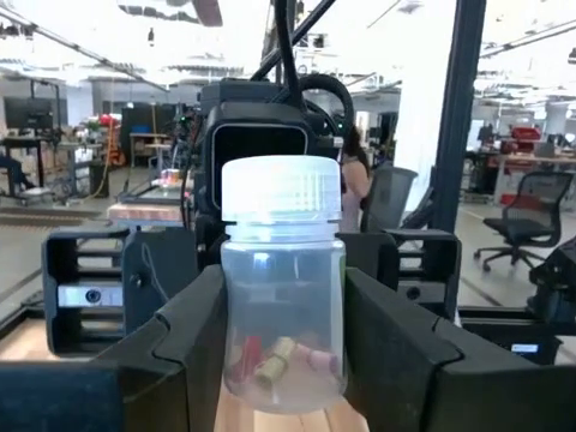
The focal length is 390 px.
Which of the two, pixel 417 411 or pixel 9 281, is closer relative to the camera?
pixel 417 411

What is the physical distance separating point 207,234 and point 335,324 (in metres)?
0.084

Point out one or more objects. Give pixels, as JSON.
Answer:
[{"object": "clear white-capped medicine bottle", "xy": [283, 288]}]

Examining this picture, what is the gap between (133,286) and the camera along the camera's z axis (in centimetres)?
16.2

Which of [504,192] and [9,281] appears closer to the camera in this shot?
[9,281]

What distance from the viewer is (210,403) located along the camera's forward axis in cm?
7.6

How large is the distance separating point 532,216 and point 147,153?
473.5 cm

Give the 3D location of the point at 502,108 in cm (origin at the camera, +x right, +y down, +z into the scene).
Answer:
(282.0, -142.3, 538.5)

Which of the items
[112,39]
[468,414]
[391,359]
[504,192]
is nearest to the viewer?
[468,414]

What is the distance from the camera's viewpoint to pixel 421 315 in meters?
0.079

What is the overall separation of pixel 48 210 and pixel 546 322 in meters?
5.293

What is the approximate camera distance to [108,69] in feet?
16.632

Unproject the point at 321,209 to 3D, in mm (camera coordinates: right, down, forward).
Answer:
(8, -2, 96)

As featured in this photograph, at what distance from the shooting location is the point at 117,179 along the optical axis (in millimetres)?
5486

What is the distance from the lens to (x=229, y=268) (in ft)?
0.315

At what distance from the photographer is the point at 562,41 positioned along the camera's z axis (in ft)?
16.422

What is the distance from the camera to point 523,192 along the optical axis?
150.28 inches

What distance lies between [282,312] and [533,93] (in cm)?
622.2
